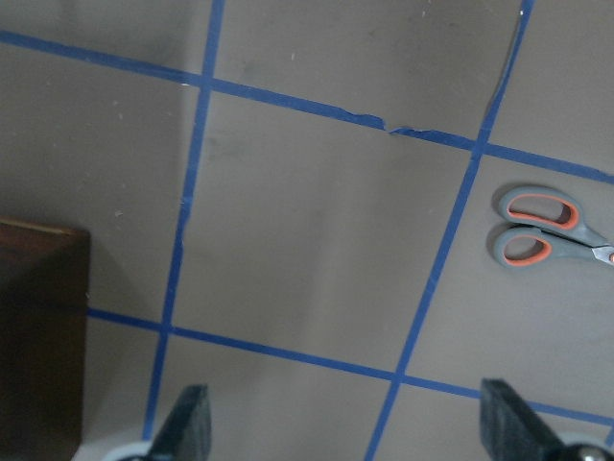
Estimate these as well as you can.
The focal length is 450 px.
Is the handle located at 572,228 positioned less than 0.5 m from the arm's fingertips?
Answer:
Yes
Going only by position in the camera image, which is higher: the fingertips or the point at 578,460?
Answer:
The fingertips
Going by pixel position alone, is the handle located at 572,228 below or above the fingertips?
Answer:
Above
